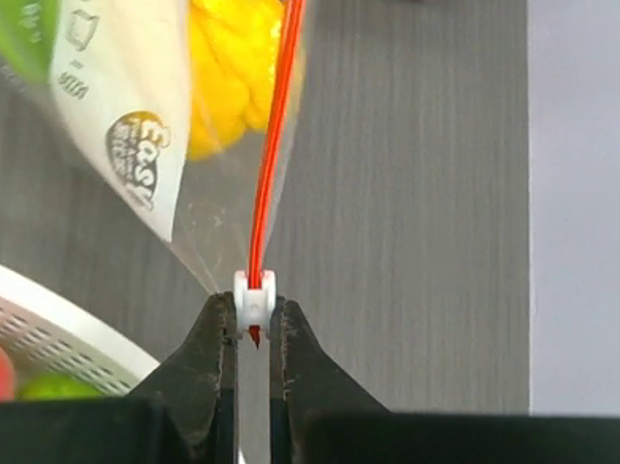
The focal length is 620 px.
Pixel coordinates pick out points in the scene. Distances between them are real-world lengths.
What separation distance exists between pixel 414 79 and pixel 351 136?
0.318ft

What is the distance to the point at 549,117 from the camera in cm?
61.7

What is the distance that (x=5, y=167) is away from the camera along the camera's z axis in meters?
0.33

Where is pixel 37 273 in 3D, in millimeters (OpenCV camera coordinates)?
(-152, 23, 336)

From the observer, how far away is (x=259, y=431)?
404mm

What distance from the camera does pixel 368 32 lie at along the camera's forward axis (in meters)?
0.52

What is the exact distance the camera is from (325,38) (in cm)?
48.9

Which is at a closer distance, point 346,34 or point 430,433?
point 430,433

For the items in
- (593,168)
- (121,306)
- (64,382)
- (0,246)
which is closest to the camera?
(64,382)

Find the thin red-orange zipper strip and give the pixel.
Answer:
(276, 100)

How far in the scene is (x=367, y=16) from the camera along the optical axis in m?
0.52

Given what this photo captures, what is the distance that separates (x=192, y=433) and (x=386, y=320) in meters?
0.42

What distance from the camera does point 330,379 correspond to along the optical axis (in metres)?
0.10

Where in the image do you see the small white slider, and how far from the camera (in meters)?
[257,287], 0.135 meters

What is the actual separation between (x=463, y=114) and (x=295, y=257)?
9.26 inches

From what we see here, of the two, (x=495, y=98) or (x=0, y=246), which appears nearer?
(x=0, y=246)

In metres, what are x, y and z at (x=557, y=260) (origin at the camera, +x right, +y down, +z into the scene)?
(0.225, 0.026, 0.581)

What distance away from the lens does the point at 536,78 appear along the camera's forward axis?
0.64 metres

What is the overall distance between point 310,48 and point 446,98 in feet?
0.49
